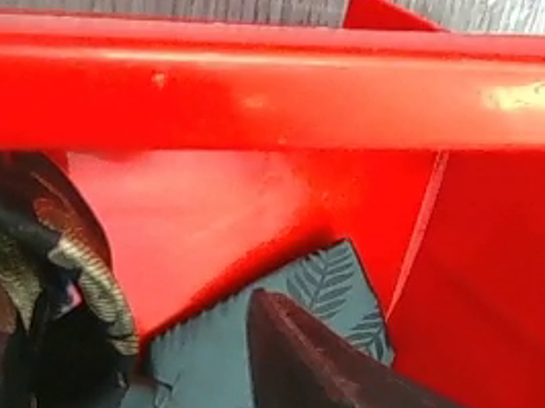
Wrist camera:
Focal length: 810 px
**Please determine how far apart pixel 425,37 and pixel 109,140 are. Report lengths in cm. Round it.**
roughly 5 cm

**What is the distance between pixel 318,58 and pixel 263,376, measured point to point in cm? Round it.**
roughly 6 cm

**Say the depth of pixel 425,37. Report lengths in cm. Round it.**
roughly 11 cm

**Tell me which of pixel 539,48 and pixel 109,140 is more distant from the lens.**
pixel 539,48

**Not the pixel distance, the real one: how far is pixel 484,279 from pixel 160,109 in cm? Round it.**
roughly 13 cm

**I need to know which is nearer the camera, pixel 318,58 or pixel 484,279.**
pixel 318,58

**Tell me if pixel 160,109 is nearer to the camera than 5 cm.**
no

